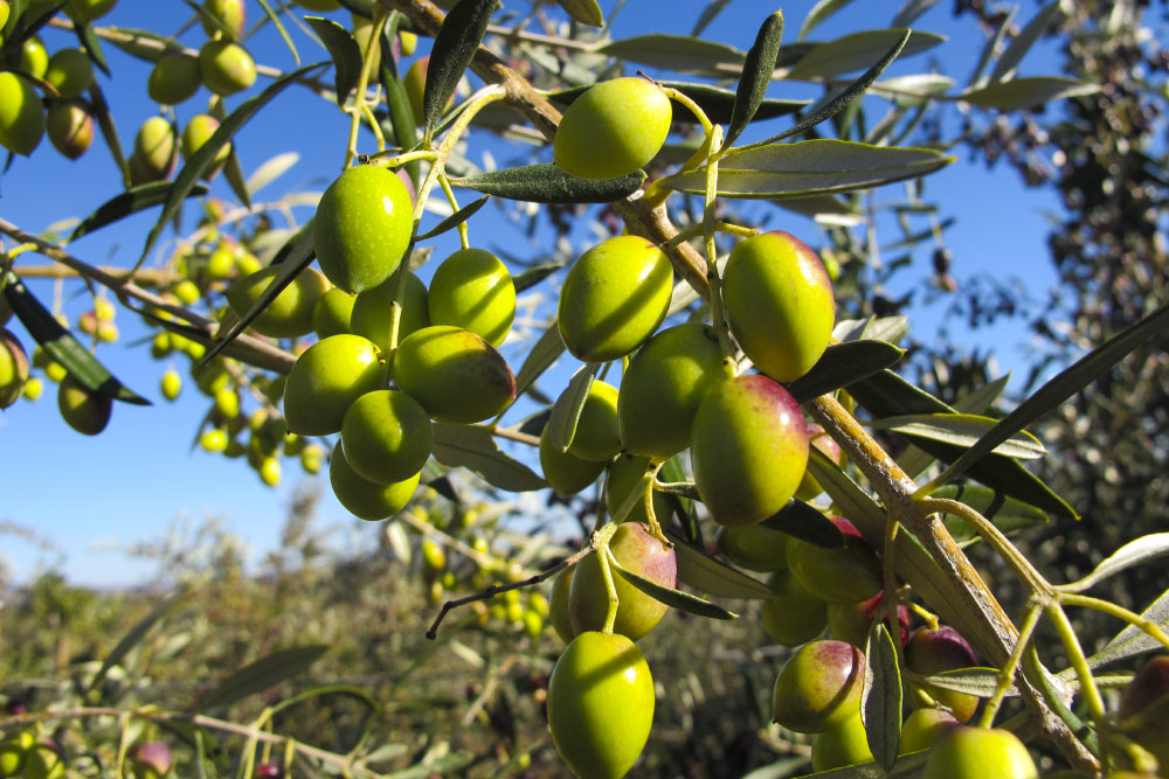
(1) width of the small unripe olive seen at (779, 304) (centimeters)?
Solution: 1.6 centimeters
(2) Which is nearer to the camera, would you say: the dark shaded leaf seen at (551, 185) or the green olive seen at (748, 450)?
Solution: The green olive
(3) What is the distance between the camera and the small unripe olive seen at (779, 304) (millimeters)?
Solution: 146 millimeters
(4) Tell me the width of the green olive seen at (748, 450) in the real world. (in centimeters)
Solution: 1.7 centimeters
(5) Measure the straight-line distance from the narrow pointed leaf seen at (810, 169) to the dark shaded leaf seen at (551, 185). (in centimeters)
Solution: 4.7 centimeters
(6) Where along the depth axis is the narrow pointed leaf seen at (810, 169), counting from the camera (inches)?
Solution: 7.0 inches
